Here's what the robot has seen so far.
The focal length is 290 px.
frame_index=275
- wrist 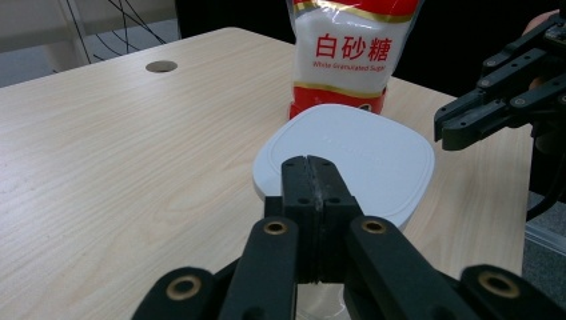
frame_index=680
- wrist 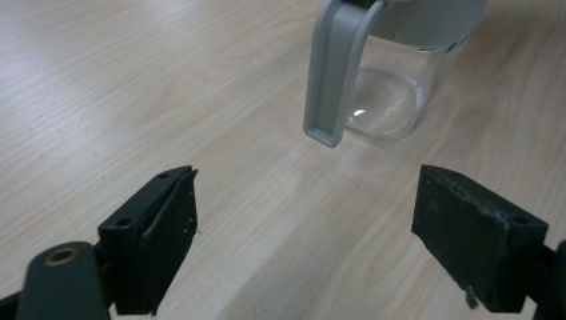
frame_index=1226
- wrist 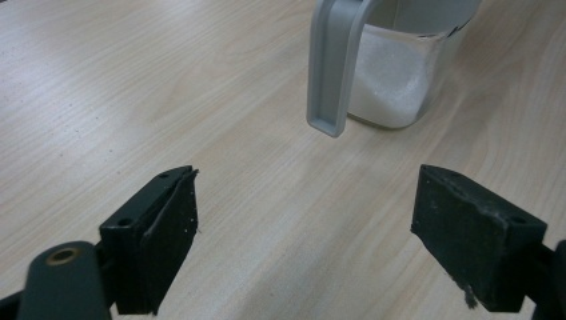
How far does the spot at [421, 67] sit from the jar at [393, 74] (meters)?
0.014 m.
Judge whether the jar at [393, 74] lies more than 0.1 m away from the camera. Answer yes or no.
Yes.
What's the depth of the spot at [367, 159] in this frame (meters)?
0.177 m.
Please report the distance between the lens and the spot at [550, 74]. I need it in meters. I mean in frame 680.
0.229 m.
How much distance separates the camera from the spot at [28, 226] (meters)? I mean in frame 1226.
0.166 m.
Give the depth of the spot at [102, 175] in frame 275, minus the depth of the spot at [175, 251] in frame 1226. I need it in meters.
0.194 m.
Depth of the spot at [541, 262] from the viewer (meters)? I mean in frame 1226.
0.062 m.
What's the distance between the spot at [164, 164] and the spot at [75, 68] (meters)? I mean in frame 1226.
0.161 m.
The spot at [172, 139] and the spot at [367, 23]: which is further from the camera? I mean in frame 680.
The spot at [172, 139].
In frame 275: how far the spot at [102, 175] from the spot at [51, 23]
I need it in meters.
1.578 m.
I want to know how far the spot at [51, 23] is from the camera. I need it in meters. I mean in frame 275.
1.365 m.
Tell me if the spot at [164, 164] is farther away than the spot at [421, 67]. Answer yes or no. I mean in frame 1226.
Yes.
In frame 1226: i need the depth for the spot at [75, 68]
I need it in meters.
0.262 m.
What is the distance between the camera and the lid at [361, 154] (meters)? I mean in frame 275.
0.134 m.
